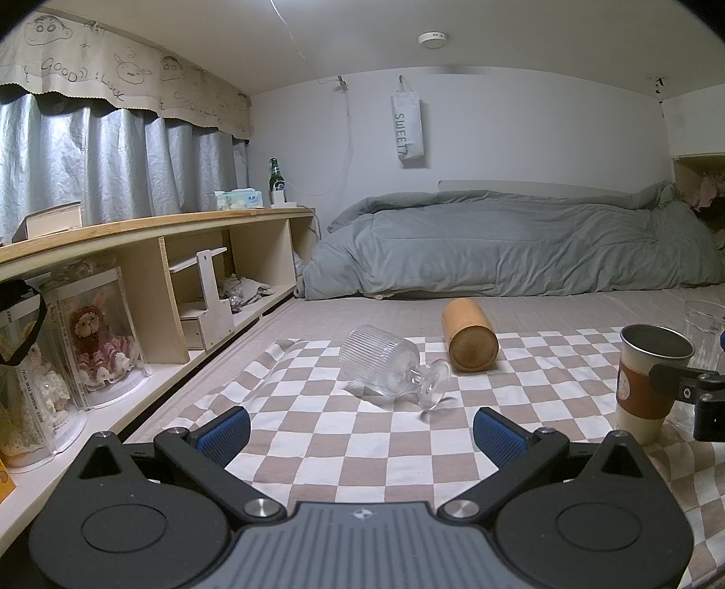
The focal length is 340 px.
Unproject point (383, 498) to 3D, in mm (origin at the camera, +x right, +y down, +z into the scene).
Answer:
(18, 138, 256)

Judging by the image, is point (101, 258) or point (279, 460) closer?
point (279, 460)

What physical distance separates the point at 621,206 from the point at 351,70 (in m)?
1.416

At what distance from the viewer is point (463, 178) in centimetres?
136.6

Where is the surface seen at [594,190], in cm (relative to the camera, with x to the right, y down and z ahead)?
(112.4, -68.1, 124.4)

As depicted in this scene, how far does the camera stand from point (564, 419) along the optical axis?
31.5 centimetres

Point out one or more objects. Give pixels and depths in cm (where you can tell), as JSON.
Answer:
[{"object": "wooden cup", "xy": [469, 342], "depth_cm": 43.8}, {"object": "grey duvet", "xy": [521, 245], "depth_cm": 108.1}, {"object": "clear ribbed stemmed glass", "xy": [385, 374]}, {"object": "checked cloth", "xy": [317, 435], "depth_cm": 34.6}]

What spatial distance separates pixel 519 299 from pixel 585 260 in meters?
0.360

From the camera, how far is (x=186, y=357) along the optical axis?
60.8 centimetres

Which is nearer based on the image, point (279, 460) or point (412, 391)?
point (279, 460)

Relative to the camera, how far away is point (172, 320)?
579 mm

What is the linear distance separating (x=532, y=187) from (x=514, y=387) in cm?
131.0

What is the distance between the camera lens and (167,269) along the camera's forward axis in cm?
55.7

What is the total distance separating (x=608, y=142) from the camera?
1153mm

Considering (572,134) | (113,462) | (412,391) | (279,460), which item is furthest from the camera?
(572,134)

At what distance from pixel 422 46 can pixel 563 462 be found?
145.5 centimetres

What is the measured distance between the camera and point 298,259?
1.416 m

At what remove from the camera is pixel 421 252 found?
1109 mm
